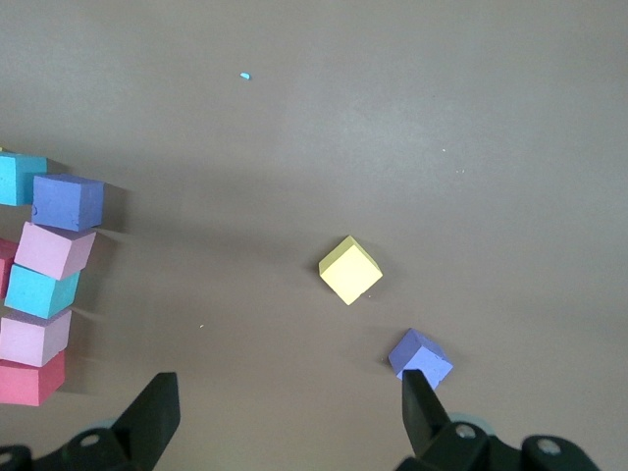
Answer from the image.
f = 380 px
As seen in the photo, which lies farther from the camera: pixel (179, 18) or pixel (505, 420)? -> pixel (505, 420)
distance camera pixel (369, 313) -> 0.579 metres
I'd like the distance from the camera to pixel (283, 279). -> 0.565 metres
